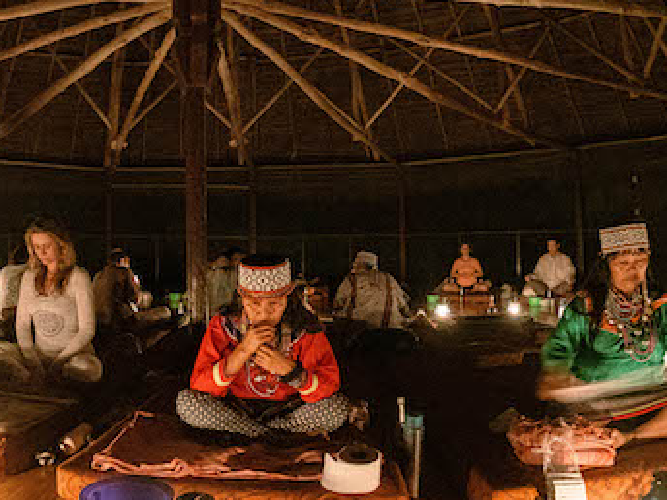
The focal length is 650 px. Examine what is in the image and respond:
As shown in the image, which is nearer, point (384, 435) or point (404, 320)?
point (384, 435)

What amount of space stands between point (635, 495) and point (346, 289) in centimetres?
502

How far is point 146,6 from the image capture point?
726cm

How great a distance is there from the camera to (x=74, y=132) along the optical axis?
577 inches

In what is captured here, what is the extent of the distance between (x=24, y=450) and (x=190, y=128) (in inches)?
173

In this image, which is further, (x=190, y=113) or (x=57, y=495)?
(x=190, y=113)

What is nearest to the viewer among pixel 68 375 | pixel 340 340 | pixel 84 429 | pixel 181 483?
pixel 181 483

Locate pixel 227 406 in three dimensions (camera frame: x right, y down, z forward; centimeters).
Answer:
(-68, 97, 405)

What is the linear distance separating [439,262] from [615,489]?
12.2 meters

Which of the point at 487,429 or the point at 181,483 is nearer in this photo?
the point at 181,483

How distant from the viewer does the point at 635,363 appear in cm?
453

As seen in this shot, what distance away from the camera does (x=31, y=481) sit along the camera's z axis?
12.8 ft

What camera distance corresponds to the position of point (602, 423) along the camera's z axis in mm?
3923

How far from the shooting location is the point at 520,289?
48.9ft

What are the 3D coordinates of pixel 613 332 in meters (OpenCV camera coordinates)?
(1.84, 0.54, 4.48)

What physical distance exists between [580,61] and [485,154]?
2998mm

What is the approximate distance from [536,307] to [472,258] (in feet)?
10.2

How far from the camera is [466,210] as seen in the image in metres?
15.4

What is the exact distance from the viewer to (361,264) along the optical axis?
824cm

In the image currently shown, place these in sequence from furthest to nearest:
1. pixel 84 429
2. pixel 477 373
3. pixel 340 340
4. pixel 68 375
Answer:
pixel 340 340 → pixel 477 373 → pixel 68 375 → pixel 84 429

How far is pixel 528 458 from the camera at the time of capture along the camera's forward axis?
3809 mm

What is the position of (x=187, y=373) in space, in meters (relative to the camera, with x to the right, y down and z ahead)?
(-1.48, 1.22, 6.40)

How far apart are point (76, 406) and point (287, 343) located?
189 centimetres
